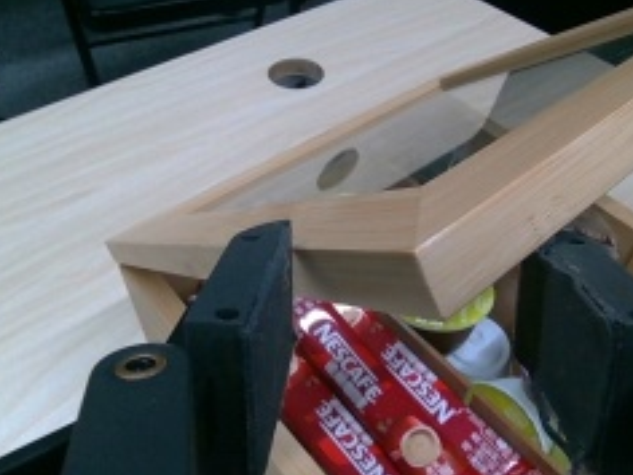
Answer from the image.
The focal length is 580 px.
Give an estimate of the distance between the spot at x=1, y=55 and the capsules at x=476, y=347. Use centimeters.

183.5 cm or so.

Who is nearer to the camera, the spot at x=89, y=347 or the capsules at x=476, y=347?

Looks like the capsules at x=476, y=347.

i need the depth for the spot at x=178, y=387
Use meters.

0.067 m, roughly.

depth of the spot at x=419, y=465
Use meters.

Close to 0.212 m.

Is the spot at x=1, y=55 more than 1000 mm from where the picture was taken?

yes

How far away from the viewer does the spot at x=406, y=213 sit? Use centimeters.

Roughly 9.9 cm.

